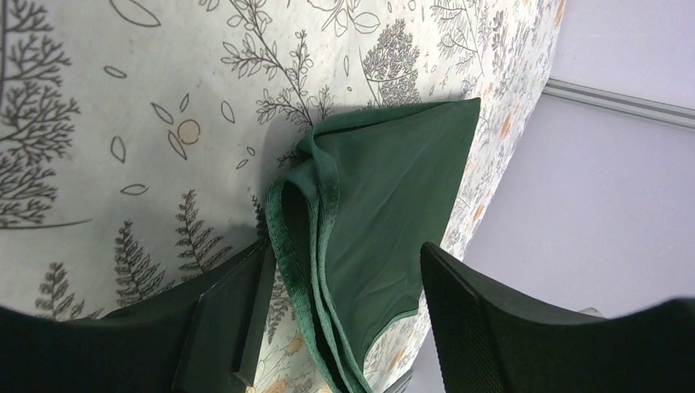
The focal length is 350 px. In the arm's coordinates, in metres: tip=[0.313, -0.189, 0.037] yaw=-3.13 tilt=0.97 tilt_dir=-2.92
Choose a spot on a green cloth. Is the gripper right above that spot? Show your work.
Green cloth: pixel (361, 204)
Where the gripper would land: (331, 237)
Gap right in the image: about 0.037 m
Gap up in the image: about -0.011 m, after correcting for the viewing angle (in raw pixels, the point is above the landing spot)
Image right, in the arm's axes = (cos(yaw), sin(yaw)) = (cos(-3.13), sin(-3.13)) = (-1.000, -0.012)
Image up, in the arm's axes = (-sin(yaw), cos(yaw)) = (0.012, -1.000)
Move = gap right * image right + gap up * image up = 0.037 * (-1.000, -0.012) + (-0.011) * (0.012, -1.000) = (-0.037, 0.011) m
Target = tip + move = (0.313, -0.189) + (-0.037, 0.011) = (0.276, -0.178) m
Length of the move = sqrt((-0.037)^2 + 0.011^2) = 0.039 m
Lined up (within 0.02 m)? 0.039 >= 0.02, so no
